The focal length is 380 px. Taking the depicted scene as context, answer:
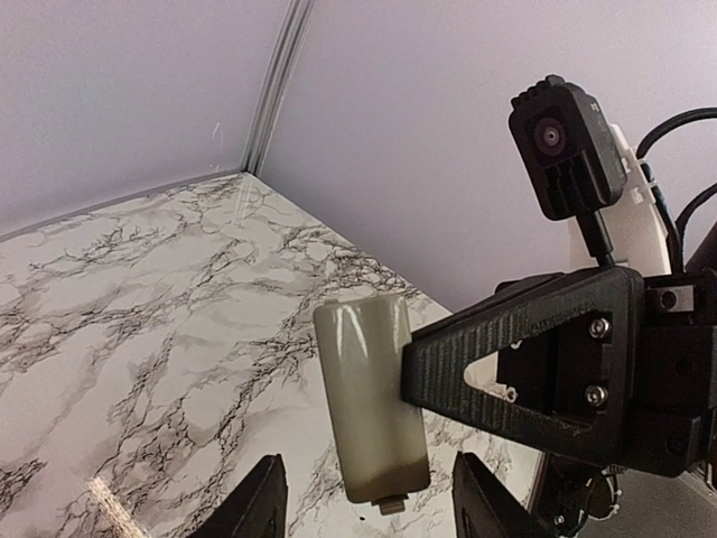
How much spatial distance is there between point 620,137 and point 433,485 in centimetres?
35.6

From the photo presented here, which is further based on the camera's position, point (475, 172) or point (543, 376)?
point (475, 172)

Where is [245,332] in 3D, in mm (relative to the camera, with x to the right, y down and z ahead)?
(-138, 64, 420)

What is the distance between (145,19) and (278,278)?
42.9 cm

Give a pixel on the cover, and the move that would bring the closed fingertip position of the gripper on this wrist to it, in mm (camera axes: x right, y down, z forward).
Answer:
(369,405), offset (0, -21, -2)

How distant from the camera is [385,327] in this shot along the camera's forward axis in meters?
0.09

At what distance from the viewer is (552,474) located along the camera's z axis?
39.2 cm

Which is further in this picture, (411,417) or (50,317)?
(50,317)

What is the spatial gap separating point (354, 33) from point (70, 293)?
59.5cm

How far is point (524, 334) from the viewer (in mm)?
97

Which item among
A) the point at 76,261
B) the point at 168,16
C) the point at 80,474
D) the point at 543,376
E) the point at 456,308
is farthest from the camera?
the point at 456,308

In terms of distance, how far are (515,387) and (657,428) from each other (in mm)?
54

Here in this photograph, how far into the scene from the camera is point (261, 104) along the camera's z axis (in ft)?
2.26

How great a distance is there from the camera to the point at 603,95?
42.2 centimetres

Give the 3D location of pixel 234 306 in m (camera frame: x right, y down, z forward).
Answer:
(-0.159, 0.036, 0.443)

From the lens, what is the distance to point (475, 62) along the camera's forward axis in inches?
19.52

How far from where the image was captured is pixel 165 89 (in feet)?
1.61

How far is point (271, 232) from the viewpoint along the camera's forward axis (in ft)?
1.96
